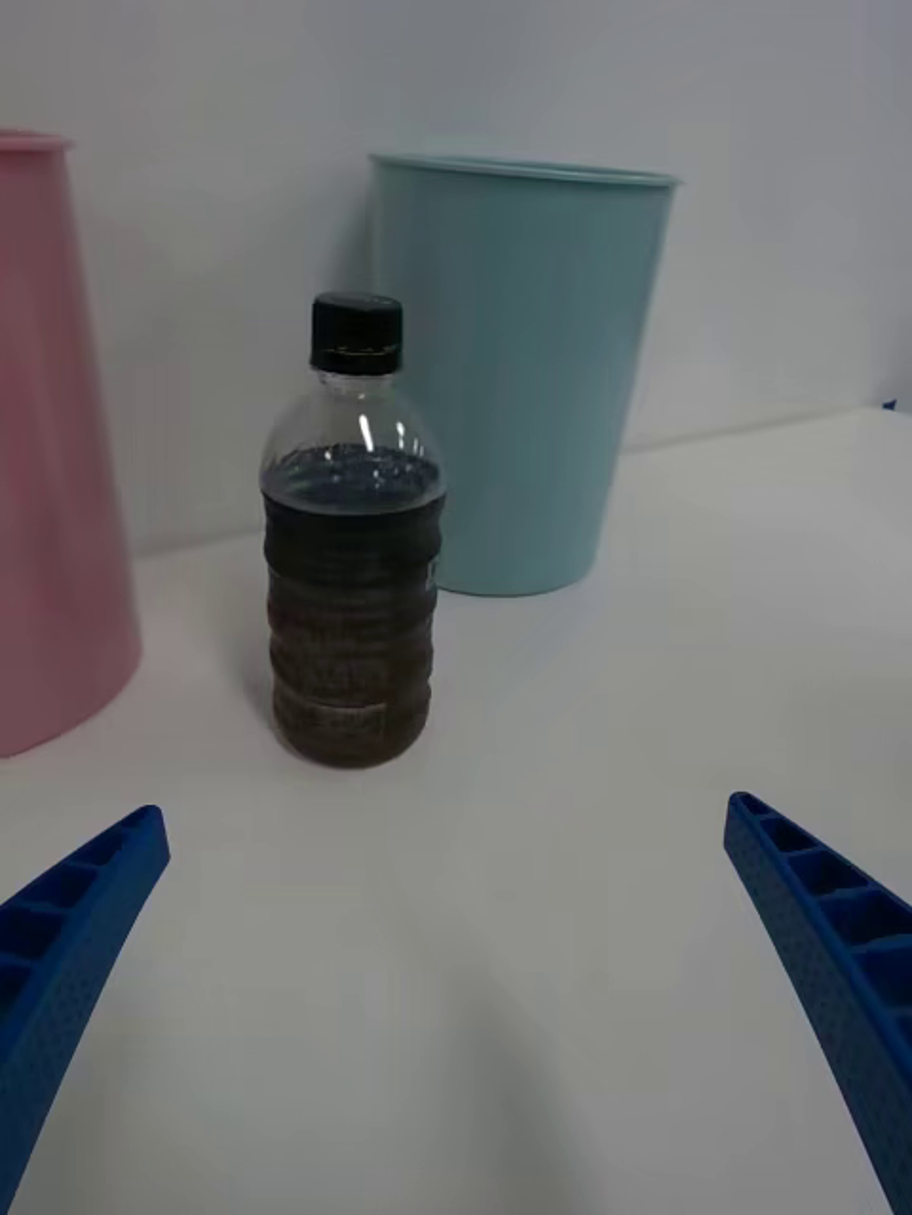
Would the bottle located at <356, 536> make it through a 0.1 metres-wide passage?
yes

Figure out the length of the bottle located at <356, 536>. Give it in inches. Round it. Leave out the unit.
7

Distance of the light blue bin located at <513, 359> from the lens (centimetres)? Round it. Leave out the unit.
37

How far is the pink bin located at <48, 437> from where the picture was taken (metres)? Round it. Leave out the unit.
0.27

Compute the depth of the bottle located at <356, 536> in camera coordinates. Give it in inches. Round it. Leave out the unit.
10

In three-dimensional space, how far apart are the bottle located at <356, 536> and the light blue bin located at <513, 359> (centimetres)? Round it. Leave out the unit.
16

